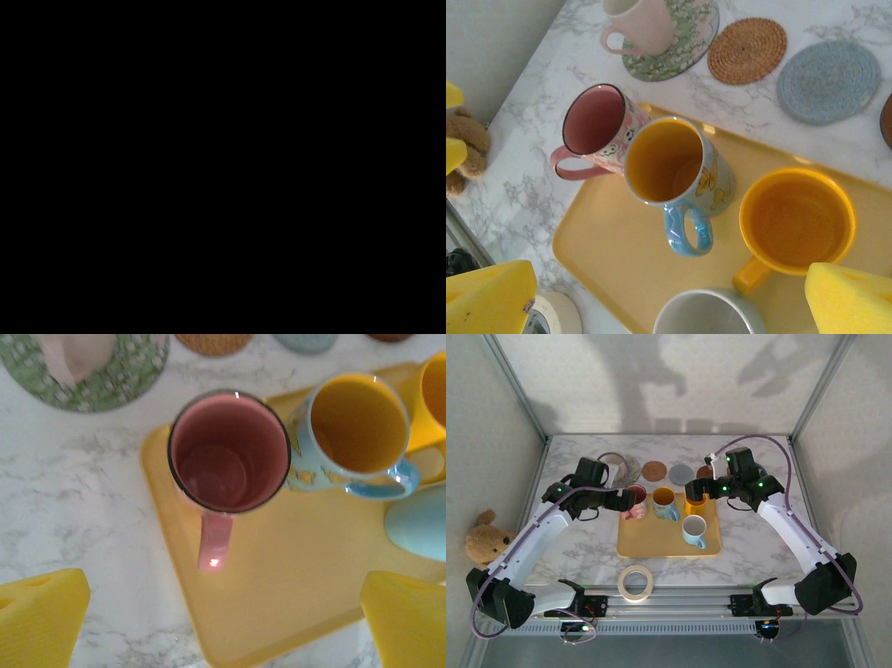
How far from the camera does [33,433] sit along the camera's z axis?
0.284 metres

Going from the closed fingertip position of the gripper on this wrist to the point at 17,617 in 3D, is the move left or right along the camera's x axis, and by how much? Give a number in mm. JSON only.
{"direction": "left", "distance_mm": 50}

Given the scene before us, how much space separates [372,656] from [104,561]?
31.6 cm

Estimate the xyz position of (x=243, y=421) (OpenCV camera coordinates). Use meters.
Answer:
(0.017, -0.065, 0.227)

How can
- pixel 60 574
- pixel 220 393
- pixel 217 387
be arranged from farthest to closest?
pixel 217 387 > pixel 220 393 > pixel 60 574

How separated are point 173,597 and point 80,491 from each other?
0.484ft

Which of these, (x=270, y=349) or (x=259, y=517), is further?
(x=270, y=349)

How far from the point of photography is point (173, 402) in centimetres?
30.8

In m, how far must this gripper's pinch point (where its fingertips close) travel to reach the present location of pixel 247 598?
0.213

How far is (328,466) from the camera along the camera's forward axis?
0.206 m

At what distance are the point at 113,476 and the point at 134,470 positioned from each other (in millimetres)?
23

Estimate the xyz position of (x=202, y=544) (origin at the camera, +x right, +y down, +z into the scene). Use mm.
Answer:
(-13, 31, 190)

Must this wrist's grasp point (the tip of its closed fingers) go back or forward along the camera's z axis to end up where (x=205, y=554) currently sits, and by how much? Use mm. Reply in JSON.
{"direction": "forward", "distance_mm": 94}

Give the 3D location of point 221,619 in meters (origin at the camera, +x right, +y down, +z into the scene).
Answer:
(-0.001, 0.126, 0.286)

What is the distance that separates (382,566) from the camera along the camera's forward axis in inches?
12.54

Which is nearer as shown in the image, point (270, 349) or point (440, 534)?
point (440, 534)

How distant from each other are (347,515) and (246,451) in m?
0.145

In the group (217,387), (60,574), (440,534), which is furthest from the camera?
(217,387)

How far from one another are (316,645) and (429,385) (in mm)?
306

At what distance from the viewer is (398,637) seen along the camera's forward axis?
0.077m

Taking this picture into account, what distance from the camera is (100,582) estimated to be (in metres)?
0.277

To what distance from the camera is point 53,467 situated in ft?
0.929

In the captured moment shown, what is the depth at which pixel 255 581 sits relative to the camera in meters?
0.296

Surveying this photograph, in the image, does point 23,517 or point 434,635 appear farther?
point 23,517

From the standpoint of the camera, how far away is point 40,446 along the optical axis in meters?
0.283

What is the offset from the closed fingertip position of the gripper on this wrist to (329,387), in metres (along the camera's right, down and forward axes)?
(0.086, -0.121, 0.124)

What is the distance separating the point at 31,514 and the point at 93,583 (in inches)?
3.72
